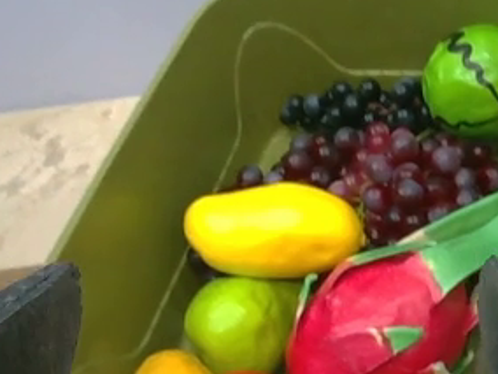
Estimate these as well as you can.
> Is the yellow mango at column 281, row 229 too wide for the robot's fingers, which open to 30mm?
(A) No
(B) Yes
B
> To reach the olive-green plastic bin at column 300, row 27 in this image, which way should the yellow mango go vertically?
(A) up
(B) down
A
